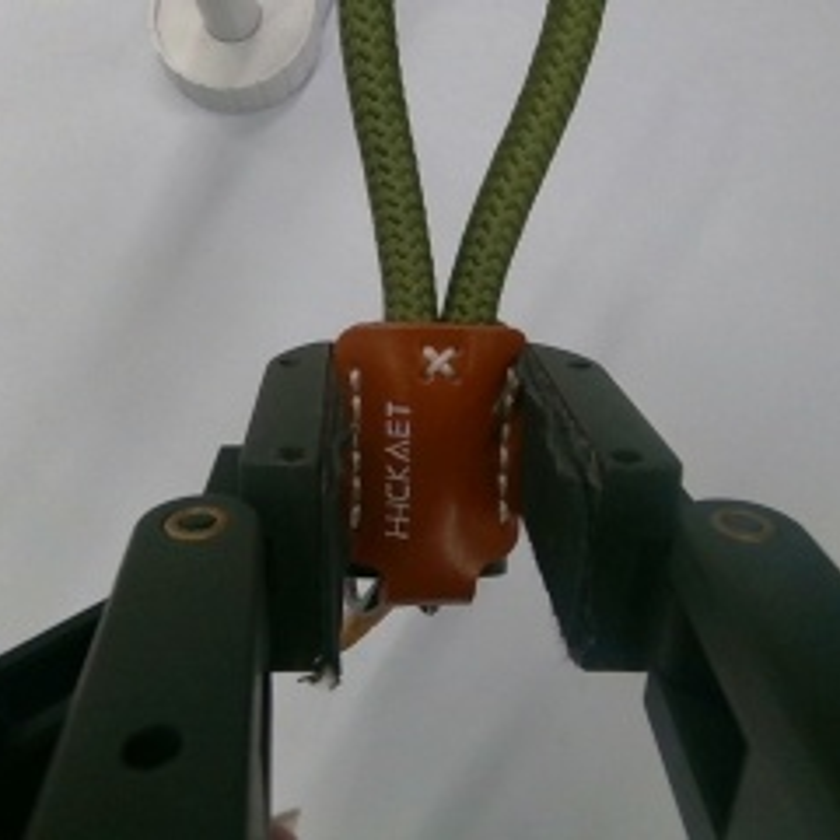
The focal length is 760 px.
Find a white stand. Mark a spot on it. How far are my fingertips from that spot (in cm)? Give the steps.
Where the fingertips would meet: at (415, 387), depth ≈ 10.8 cm
White stand: at (239, 47), depth ≈ 26.3 cm
Ahead = object depth - fingertip depth = 26.3 - 10.8 = 15.5 cm
Right of the fingertips ≈ -5.4 cm
Down from the fingertips ≈ -12.5 cm
Distance = sqrt(ahead^2 + right^2 + down^2) = sqrt(15.5^2 + (-5.4)^2 + (-12.5)^2) = 20.6 cm
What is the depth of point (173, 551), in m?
0.07
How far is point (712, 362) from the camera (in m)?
0.26
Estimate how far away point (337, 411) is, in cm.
10.0
